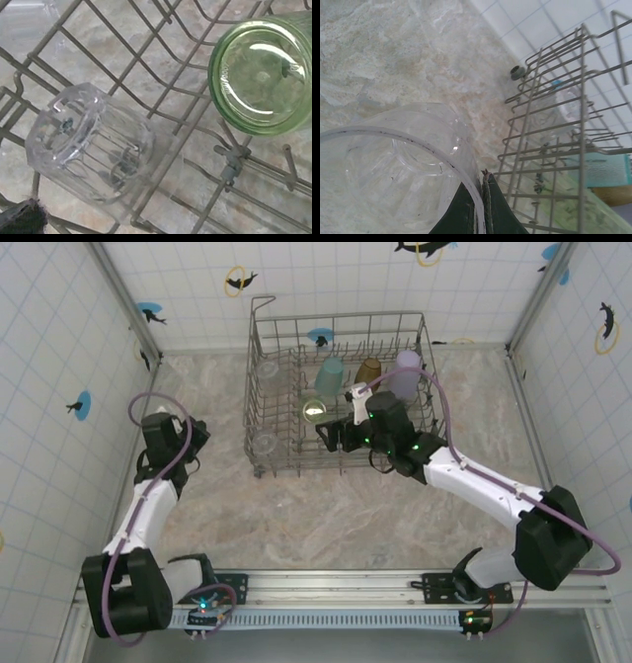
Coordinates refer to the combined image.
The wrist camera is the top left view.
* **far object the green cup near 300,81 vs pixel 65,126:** pixel 65,126
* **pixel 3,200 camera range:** 231 mm
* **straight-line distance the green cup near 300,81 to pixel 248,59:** 29 mm
